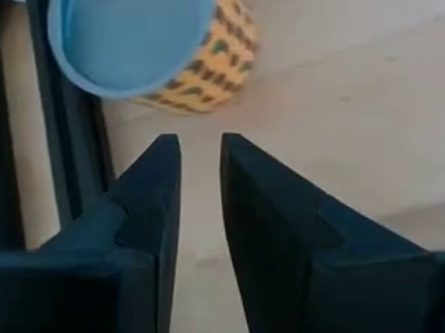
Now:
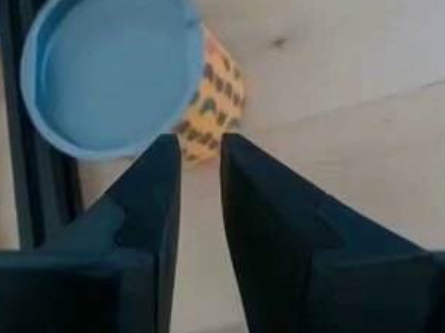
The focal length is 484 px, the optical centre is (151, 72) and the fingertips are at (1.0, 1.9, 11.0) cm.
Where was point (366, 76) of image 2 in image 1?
[372, 16]
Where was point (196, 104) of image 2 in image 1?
[208, 45]
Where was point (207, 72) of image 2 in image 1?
[217, 13]
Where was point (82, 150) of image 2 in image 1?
[106, 91]
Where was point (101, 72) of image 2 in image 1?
[121, 19]
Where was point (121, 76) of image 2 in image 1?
[139, 22]
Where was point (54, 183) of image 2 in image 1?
[81, 125]
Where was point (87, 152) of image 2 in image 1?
[110, 92]
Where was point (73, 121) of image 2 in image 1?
[98, 65]
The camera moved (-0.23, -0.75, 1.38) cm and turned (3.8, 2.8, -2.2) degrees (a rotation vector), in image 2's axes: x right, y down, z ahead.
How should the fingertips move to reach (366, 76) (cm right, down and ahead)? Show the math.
In image 1: (372, 16)
Lens distortion: small
Without the rotation = (372, 16) rotated by (-3.8, -2.8, 2.2) degrees = (344, 57)
Disparity in x = 344 - 366 = -22 px
Pixels from centre = 344 - 151 = 193 px
Depth = (focal length * move right - pixels from centre * move ahead) / disparity = (484 * (-0.23) - 193 * 1.38) / (-22) = (-111.32 - 266.34) / (-22) = -377.66 / (-22) = 17.2 cm
Right of the camera = (x - centre x) * depth / focal length = (366 - 151) * 17.2 / 484 = 7.6 cm
Down from the camera = (y - centre y) * depth / focal length = (76 - 72) * 17.2 / 484 = 0.1 cm
From the fingertips = (right, down, depth) - fingertips = (7.6, 0.1, 17.2) - (1.0, 1.9, 11.0) = (6.6, -1.8, 6.2) cm
Would the fingertips close on that exact spot? no
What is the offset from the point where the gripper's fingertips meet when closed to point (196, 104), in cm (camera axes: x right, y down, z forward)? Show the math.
In image 1: (208, 45)
Lens distortion: small
Without the rotation = (208, 45) rotated by (-3.8, -2.8, 2.2) degrees = (184, 79)
Disparity in y = 79 - 104 = -25 px
Pixels from centre = 79 - 72 = 7 px
Depth = (focal length * move down - pixels from centre * move ahead) / disparity = (484 * (-0.75) - 7 * 1.38) / (-25) = (-363 - 9.66) / (-25) = -372.66 / (-25) = 14.9 cm
Right of the camera = (x - centre x) * depth / focal length = (196 - 151) * 14.9 / 484 = 1.4 cm
Down from the camera = (y - centre y) * depth / focal length = (104 - 72) * 14.9 / 484 = 1.0 cm
From the fingertips = (right, down, depth) - fingertips = (1.4, 1.0, 14.9) - (1.0, 1.9, 11.0) = (0.4, -0.9, 3.9) cm
Would the fingertips close on that exact spot? no
